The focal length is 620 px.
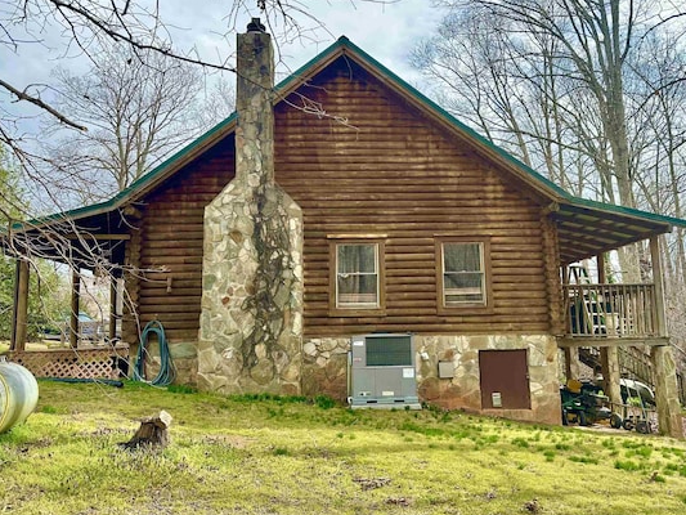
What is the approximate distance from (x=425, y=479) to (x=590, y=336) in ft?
23.8

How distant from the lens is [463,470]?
306 inches

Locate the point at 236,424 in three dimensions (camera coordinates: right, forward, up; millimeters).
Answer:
(-1661, 9851, -2597)

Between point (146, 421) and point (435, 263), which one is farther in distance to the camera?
point (435, 263)

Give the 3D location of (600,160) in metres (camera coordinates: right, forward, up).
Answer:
(8.62, 20.45, 3.26)

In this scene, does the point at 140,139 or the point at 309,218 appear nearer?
the point at 309,218

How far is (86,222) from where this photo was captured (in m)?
14.6

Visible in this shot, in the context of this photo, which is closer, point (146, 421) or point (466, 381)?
point (146, 421)

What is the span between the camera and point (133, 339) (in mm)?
13464

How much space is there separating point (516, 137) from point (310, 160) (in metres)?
16.7

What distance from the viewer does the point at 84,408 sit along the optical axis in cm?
1003

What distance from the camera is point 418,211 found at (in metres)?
13.5

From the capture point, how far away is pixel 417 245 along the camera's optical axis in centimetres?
1339

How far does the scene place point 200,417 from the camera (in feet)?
33.2

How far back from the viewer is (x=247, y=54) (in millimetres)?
13242

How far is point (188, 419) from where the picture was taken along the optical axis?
9909 millimetres

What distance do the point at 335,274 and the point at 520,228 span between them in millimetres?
4164

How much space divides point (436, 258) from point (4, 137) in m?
10.6

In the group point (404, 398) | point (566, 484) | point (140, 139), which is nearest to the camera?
point (566, 484)

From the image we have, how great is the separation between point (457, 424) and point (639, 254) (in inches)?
663

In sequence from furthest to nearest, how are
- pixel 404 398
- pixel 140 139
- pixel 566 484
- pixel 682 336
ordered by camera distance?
pixel 140 139, pixel 682 336, pixel 404 398, pixel 566 484

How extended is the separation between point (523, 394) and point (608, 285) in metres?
2.94

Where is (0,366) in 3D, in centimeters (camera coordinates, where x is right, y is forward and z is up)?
(-432, 808, -137)
